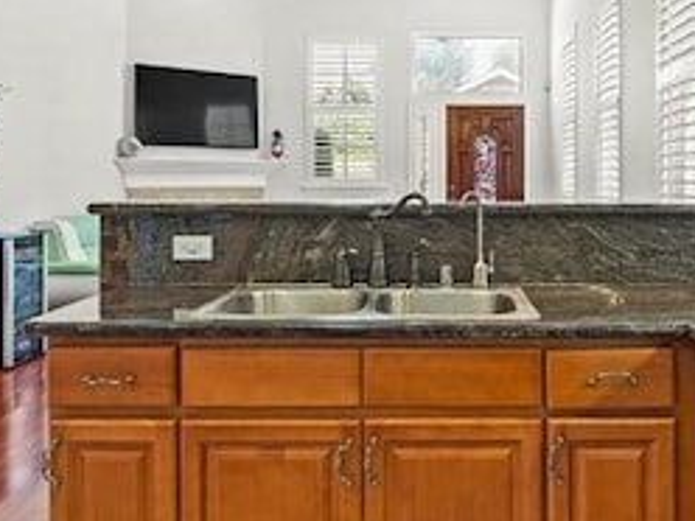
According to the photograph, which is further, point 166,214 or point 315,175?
point 315,175

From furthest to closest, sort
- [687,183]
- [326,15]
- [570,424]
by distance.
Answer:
[326,15]
[687,183]
[570,424]

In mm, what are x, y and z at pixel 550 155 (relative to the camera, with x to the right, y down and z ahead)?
(2009, -1037, 8814)

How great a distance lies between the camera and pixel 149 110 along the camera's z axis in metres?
8.31

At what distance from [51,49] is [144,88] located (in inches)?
55.3

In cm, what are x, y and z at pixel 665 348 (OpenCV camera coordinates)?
(71, 19, 200)

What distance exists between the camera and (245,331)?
206cm

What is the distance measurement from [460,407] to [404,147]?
7.22 meters

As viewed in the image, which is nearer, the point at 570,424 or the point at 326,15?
the point at 570,424

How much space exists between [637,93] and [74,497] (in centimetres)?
398

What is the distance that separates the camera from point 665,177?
4441mm

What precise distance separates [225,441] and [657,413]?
0.96 metres

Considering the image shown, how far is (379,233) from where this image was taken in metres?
2.67

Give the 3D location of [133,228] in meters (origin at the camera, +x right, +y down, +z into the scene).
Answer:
(-0.60, -0.10, 2.70)

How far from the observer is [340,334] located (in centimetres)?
205

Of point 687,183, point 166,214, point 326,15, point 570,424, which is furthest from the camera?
point 326,15

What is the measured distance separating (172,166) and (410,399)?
661 centimetres

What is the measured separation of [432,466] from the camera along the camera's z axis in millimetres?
2077

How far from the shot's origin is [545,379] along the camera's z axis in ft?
6.65

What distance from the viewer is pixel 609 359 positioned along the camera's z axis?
2010 mm

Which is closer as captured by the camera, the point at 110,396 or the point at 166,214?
the point at 110,396

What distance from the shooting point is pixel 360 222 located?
105 inches

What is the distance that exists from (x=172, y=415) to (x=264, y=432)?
0.21 metres
